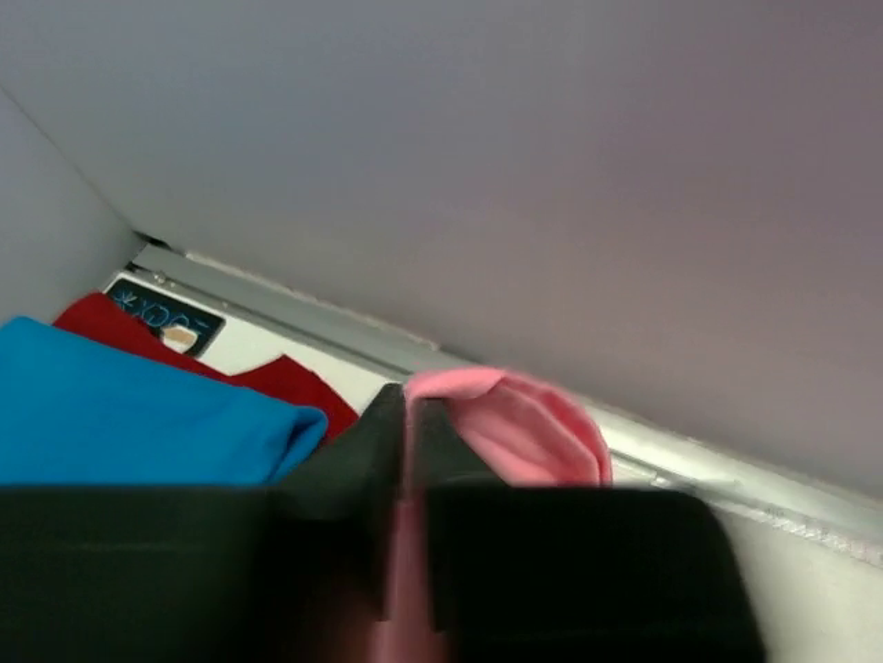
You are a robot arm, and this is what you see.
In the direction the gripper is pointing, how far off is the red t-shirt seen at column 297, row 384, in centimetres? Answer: 9.6 cm
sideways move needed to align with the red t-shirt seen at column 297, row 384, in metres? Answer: left: 0.073 m
